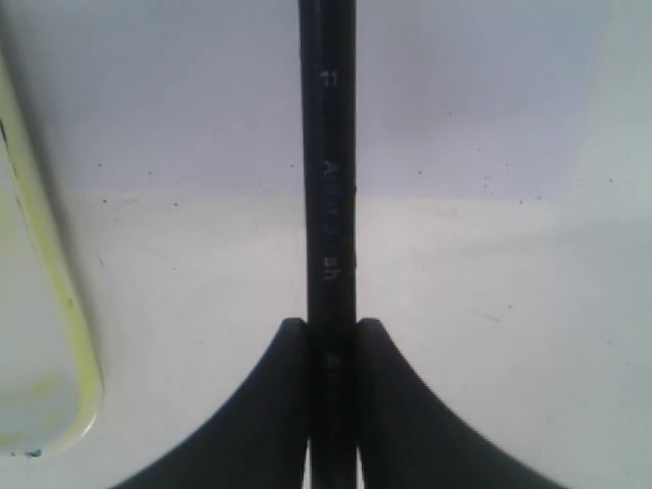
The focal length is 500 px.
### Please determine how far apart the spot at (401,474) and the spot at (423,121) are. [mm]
I'd say 114 mm.

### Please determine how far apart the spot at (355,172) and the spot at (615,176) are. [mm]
I'd say 85 mm.

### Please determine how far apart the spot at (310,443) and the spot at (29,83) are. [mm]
I'd say 127 mm.

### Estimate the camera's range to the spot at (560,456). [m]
Roughly 0.202 m from the viewpoint.

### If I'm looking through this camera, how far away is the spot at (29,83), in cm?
14.7 cm, roughly.

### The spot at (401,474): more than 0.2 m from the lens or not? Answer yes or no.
No.

